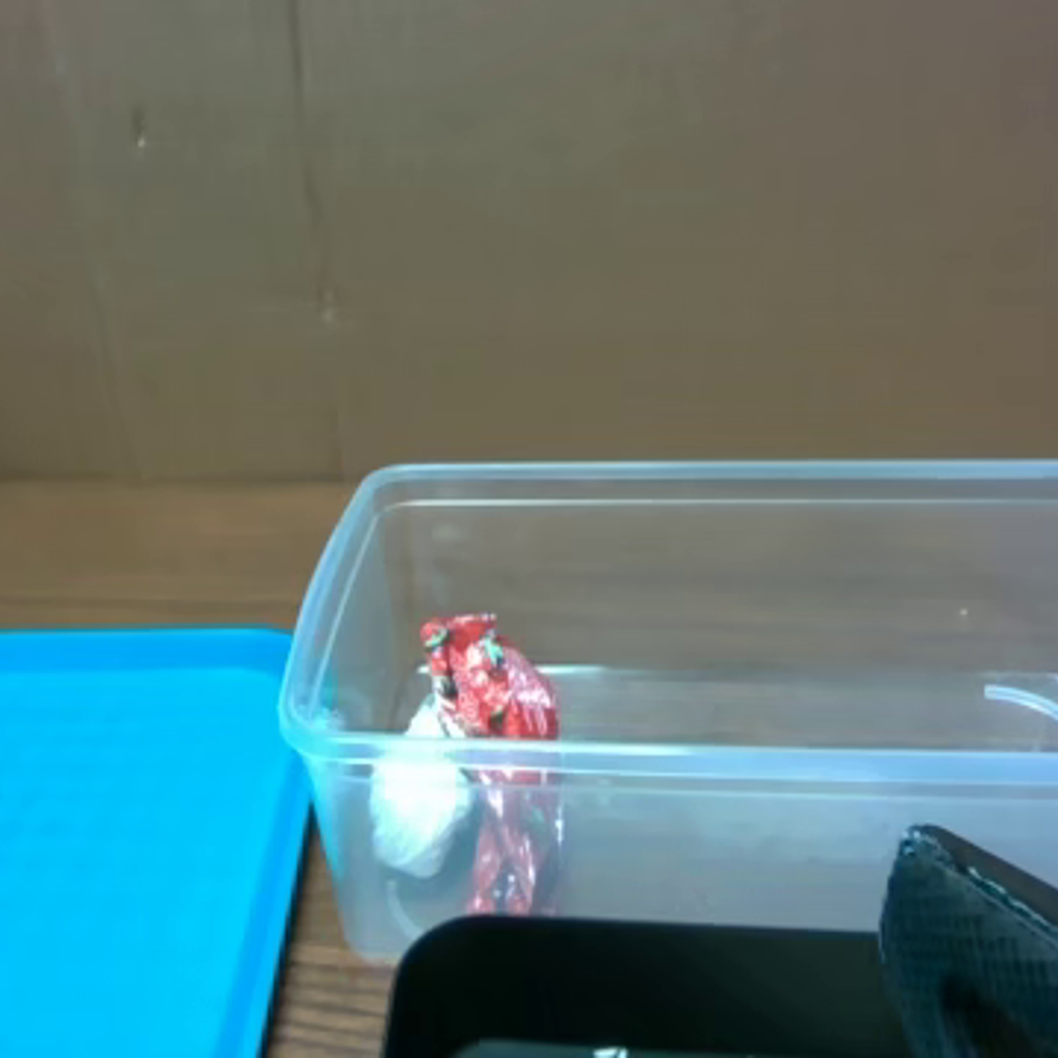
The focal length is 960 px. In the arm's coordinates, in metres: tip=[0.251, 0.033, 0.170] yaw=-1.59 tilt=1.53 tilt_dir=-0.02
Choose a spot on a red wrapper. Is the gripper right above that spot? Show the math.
Red wrapper: pixel (495, 692)
Spot straight below the gripper: below the picture
Offset right in the picture ≈ 0.020 m
Offset up in the picture ≈ 0.228 m
Picture right, in the arm's axes = (cos(yaw), sin(yaw)) = (cos(-1.59), sin(-1.59)) = (-0.019, -1.000)
Picture up, in the arm's axes = (-sin(yaw), cos(yaw)) = (1.000, -0.019)
Move = offset right · picture right + offset up · picture up = 0.020 · (-0.019, -1.000) + 0.228 · (1.000, -0.019) = (0.228, -0.024) m
Goal = tip + move = (0.251, 0.033) + (0.228, -0.024) = (0.479, 0.009) m
Distance to move = √(0.228² + (-0.024)²) = 0.229 m
Lined up (within 0.02 m)? 0.229 ≥ 0.02, so no
